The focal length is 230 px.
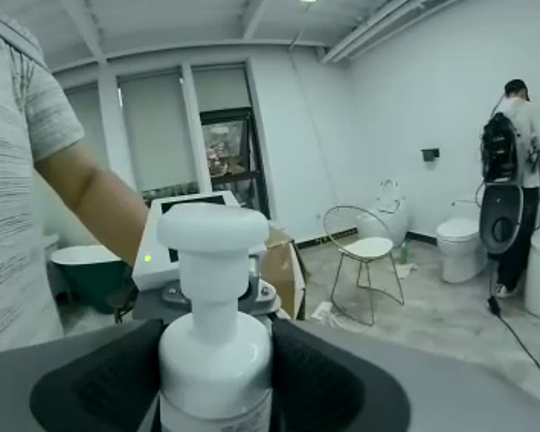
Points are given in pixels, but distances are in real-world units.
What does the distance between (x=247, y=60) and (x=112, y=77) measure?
1721 mm

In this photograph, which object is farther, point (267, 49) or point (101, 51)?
point (267, 49)

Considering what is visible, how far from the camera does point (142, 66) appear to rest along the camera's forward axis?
2.109 meters

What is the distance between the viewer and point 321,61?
2930 millimetres

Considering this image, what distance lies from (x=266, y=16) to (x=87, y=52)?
6.859 feet

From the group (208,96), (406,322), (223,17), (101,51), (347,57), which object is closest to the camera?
(406,322)

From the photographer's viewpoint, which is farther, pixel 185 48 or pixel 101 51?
pixel 185 48

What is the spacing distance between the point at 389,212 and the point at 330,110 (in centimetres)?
158.7

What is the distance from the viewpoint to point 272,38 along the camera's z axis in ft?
8.020

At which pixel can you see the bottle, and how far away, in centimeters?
(212,399), 8.0 centimeters

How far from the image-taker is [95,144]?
2131 millimetres

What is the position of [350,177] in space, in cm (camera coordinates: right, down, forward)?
(117.3, -54.2, 331.9)

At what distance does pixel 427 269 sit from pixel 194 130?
2.894m

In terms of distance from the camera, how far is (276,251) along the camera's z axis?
4.639ft

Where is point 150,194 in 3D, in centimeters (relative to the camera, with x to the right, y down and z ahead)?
(-144.4, -25.8, 251.0)

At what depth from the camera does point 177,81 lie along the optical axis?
2.437 meters

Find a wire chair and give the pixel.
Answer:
(365,261)

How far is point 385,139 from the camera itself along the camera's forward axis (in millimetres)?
2936

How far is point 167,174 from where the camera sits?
2.559 meters
